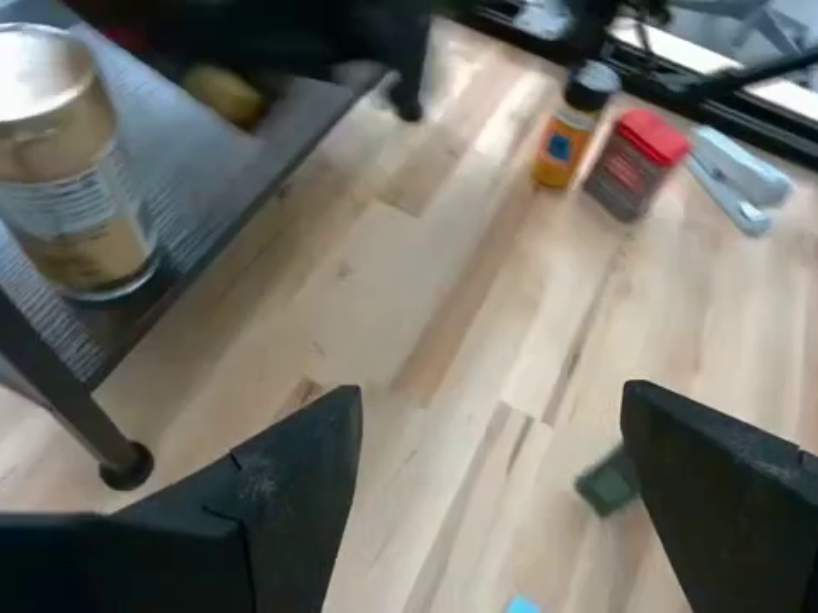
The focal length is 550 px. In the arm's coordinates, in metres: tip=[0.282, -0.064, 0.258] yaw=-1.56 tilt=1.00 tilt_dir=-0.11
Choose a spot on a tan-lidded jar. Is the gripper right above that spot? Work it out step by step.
Tan-lidded jar: pixel (48, 154)
Spot straight below the gripper: (367, 610)
Gap right in the image ≈ -0.146 m
Gap up in the image ≈ 0.118 m
Image right, in the arm's axes = (cos(yaw), sin(yaw)) = (cos(-1.56), sin(-1.56)) = (0.011, -1.000)
Image up, in the arm's axes = (-sin(yaw), cos(yaw)) = (1.000, 0.011)
Move = gap right × image right + gap up × image up = -0.146 × (0.011, -1.000) + 0.118 × (1.000, 0.011) = (0.116, 0.147) m
New position = tip + move = (0.282, -0.064) + (0.116, 0.147) = (0.398, 0.083) m
Distance to move = √(0.116² + 0.147²) = 0.187 m
Lined up (within 0.02 m)? 0.187 ≥ 0.02, so no
